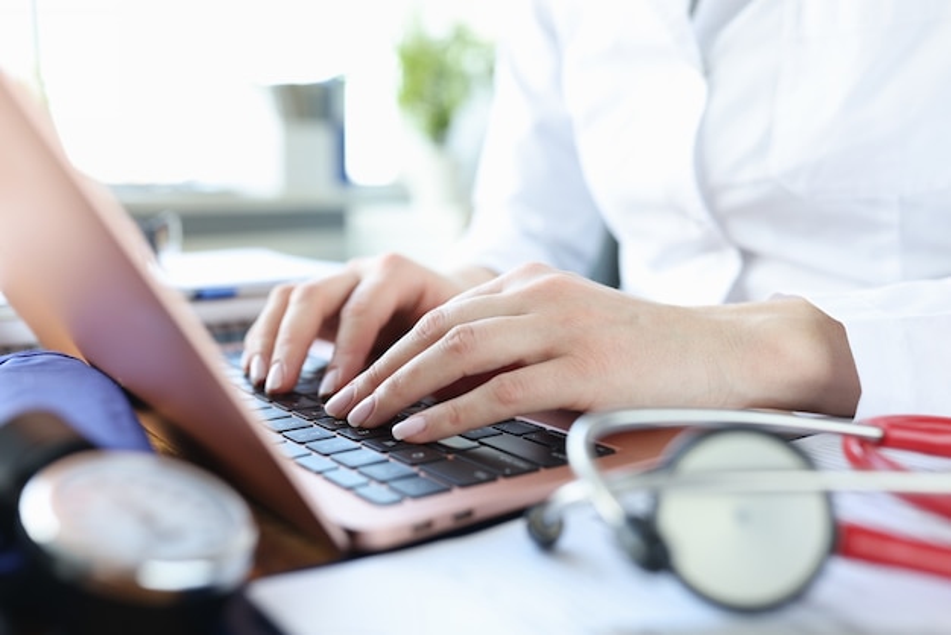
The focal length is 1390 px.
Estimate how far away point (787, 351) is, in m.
0.514
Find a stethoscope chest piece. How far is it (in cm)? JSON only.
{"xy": [742, 521], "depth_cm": 34.6}
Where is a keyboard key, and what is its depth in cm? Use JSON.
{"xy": [499, 461], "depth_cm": 43.8}
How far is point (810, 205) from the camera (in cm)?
64.2
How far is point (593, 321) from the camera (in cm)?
49.4
